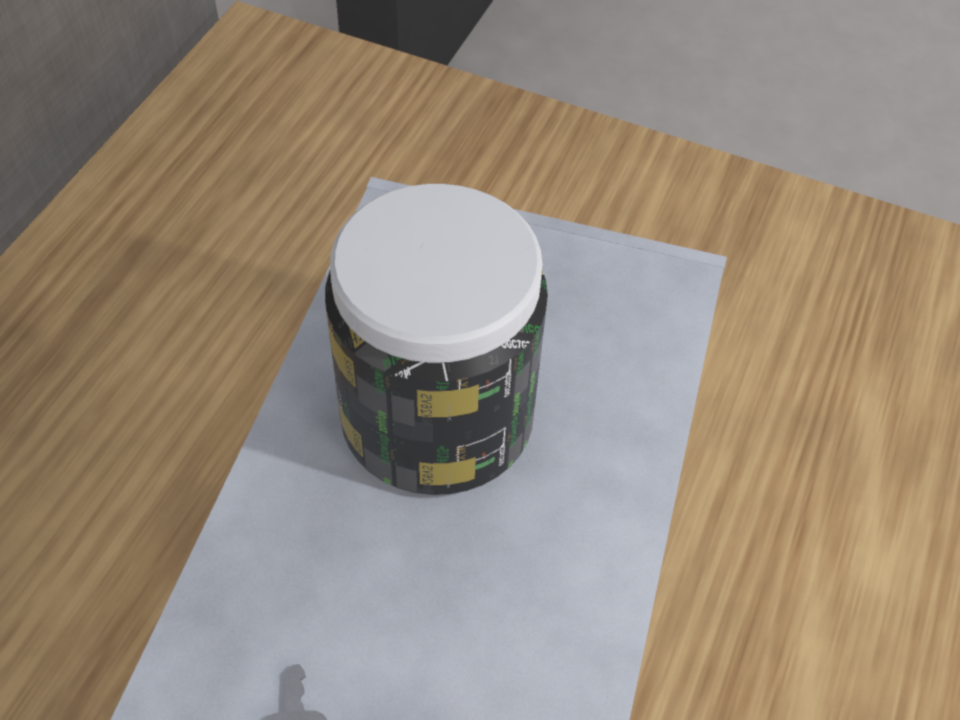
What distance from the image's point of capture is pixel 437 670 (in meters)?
0.445

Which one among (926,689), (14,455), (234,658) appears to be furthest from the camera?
(14,455)

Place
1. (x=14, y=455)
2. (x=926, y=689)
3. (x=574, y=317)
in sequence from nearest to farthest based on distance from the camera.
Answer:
(x=574, y=317) < (x=926, y=689) < (x=14, y=455)

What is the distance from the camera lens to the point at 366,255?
16.74 inches

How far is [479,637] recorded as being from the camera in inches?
17.85

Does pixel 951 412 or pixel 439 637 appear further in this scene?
pixel 951 412

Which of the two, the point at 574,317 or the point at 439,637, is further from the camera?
the point at 574,317

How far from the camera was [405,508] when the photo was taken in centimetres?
48.7

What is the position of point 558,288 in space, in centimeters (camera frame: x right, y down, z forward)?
(3.9, -3.5, 56.1)

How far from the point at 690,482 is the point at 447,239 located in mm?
391

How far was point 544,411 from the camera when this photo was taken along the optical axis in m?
0.518

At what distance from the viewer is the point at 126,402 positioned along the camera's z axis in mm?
793

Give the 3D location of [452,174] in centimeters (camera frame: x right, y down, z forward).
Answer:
(-2.2, -15.2, 93.3)

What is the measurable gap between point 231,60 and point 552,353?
59.6cm

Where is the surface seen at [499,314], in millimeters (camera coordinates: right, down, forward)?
(7, -16, 410)

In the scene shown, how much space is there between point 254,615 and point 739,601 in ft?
1.203

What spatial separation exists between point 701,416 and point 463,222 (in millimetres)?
407

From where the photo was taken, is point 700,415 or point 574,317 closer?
point 574,317

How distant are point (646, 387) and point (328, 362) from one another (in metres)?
0.148

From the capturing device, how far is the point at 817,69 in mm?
2001

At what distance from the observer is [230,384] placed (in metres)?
0.804

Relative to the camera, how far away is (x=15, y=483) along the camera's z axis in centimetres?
75.3

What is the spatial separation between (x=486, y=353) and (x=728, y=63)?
1723 millimetres
